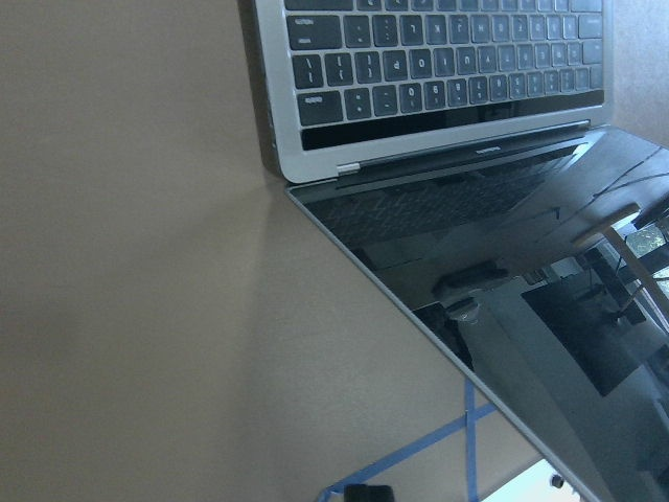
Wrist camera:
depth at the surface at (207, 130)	23 cm
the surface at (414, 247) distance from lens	22 cm
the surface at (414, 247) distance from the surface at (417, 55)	13 cm
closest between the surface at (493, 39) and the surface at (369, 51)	The surface at (369, 51)
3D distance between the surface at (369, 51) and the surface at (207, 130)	10 cm
